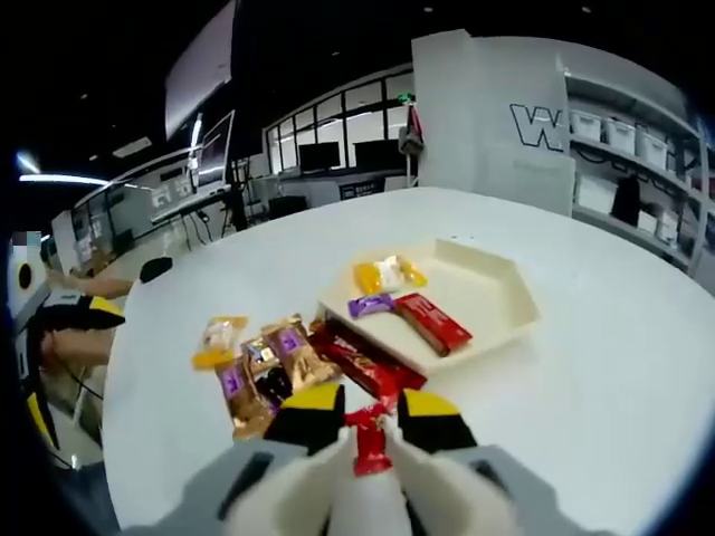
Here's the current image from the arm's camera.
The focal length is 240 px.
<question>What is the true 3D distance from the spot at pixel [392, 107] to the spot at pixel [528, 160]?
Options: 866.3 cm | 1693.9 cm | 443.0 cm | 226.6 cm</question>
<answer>226.6 cm</answer>
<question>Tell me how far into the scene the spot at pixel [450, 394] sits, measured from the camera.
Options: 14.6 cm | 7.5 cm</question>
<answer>14.6 cm</answer>
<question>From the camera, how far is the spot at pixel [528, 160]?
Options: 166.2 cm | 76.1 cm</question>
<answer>166.2 cm</answer>
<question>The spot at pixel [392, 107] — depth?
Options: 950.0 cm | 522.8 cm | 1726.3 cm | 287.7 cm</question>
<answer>287.7 cm</answer>
